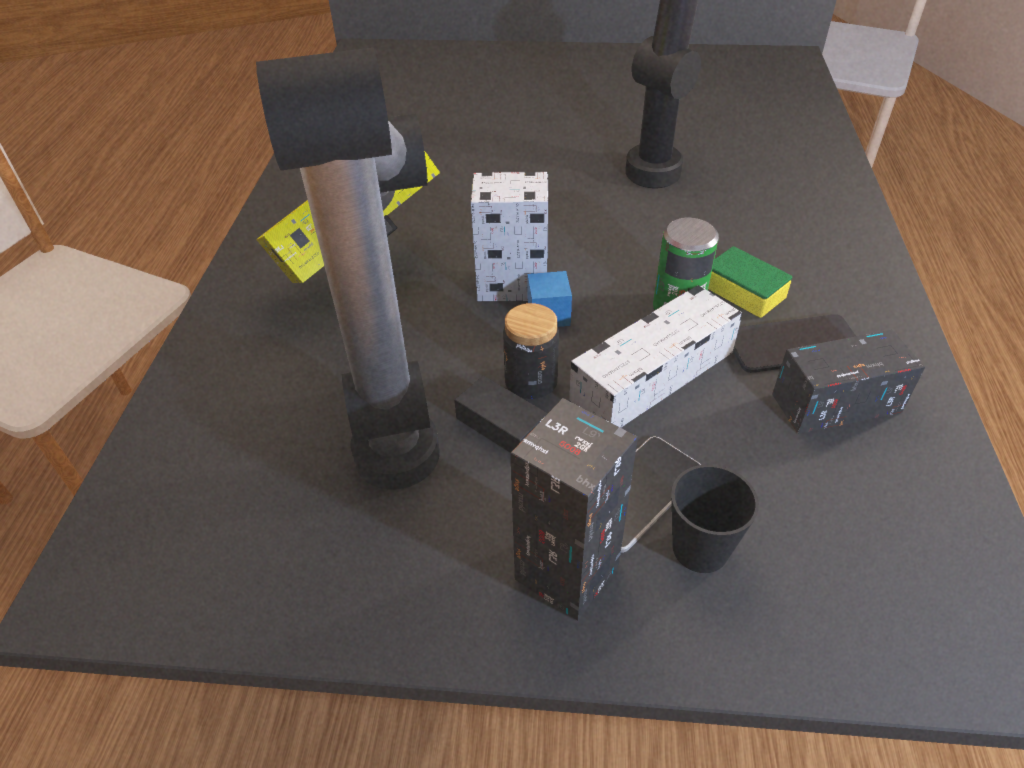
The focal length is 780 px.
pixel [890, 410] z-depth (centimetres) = 88.1
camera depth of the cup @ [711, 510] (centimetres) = 76.9
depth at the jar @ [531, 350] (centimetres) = 85.4
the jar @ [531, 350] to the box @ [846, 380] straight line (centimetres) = 33.6
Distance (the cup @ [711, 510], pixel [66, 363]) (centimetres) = 125.9
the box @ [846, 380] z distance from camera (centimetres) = 82.5
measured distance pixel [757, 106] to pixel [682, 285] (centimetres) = 63.3
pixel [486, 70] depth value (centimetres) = 152.9
